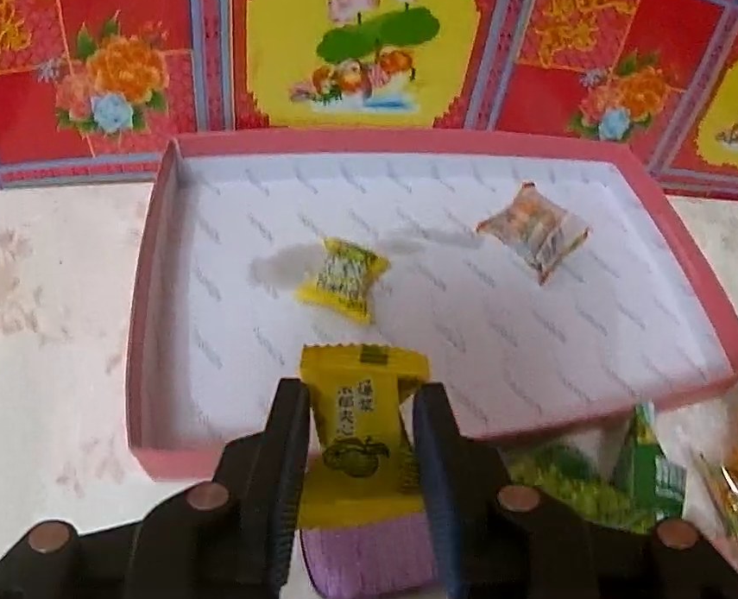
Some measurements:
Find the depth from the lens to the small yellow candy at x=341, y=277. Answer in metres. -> about 0.228 m
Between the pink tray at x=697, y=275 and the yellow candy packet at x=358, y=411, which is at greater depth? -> the pink tray
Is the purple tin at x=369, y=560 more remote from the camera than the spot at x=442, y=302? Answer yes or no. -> no
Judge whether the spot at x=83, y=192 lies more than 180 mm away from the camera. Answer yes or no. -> yes
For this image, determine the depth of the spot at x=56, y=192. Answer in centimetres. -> about 26.3 cm
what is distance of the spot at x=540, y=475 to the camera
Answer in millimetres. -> about 160 mm
